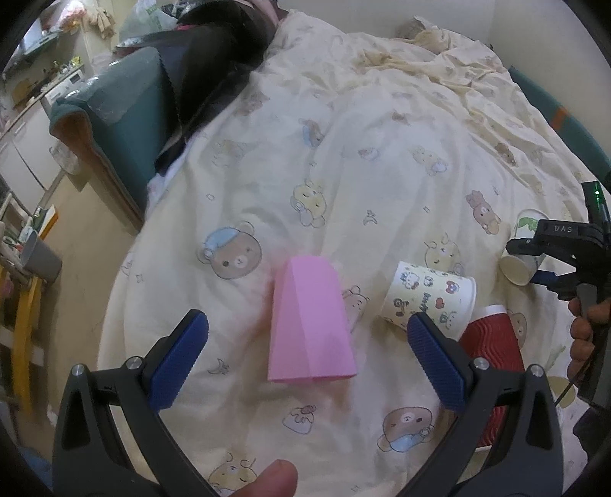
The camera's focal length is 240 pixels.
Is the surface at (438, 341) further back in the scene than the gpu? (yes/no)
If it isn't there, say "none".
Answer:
none
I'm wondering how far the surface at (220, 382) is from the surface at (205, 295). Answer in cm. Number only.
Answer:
7.2
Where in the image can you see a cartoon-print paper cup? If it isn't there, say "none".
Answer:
(430, 298)
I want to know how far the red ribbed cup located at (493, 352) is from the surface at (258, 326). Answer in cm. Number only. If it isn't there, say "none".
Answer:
20.2
